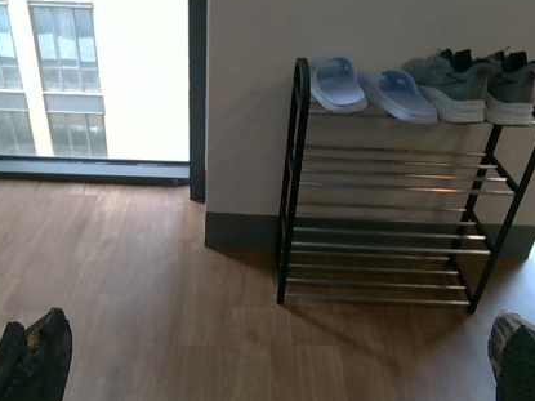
Estimate the grey knit sneaker at 451,81's real width, not how big it looks in the image.
A. 11.9cm B. 6.3cm C. 3.3cm D. 1.8cm
Answer:
A
